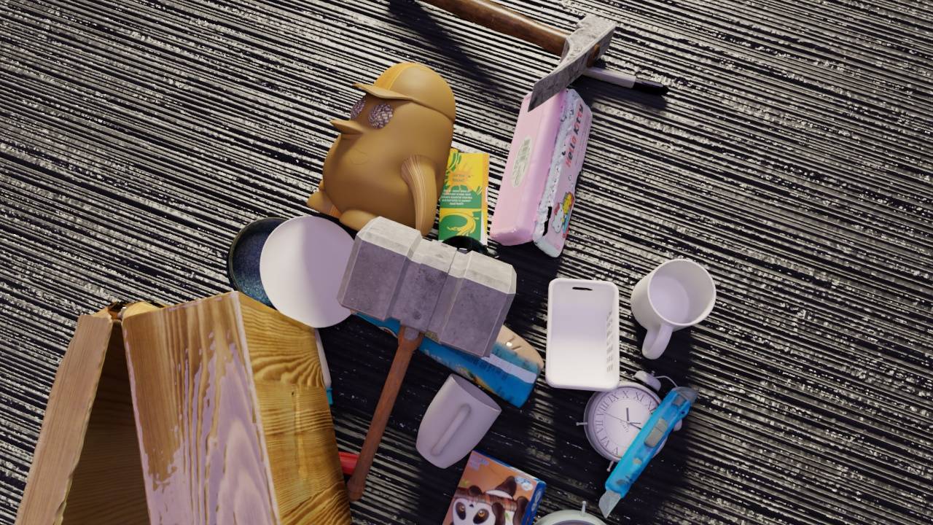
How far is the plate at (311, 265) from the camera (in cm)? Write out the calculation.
Edges: (311, 215), (311, 327)
Actual size ≈ 13.3 cm
Size in pixels = 327 − 215 = 112 px
Focal length ≈ 670 px
Distance from the camera = focal length × actual size ÷ size in pixels = 670 × 13.3 ÷ 112 = 79.6 cm
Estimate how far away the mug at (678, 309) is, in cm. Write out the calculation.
Edges: (641, 351), (715, 287)
Actual size ≈ 11.2 cm
Size in pixels = √((715 − 641)² + (351 − 287)²) = 98 px
Distance from the camera = focal length × actual size ÷ size in pixels = 670 × 11.2 ÷ 98 = 76.6 cm
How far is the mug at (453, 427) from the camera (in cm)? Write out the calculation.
Edges: (479, 388), (427, 461)
Actual size ≈ 9.9 cm
Size in pixels = √((479 − 427)² + (461 − 388)²) = 90 px
Distance from the camera = focal length × actual size ÷ size in pixels = 670 × 9.9 ÷ 90 = 73.7 cm
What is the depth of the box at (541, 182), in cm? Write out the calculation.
Edges: (562, 90), (525, 243)
Actual size ≈ 19.3 cm
Size in pixels = √((562 − 525)² + (243 − 90)²) = 157 px
Distance from the camera = focal length × actual size ÷ size in pixels = 670 × 19.3 ÷ 157 = 82.4 cm
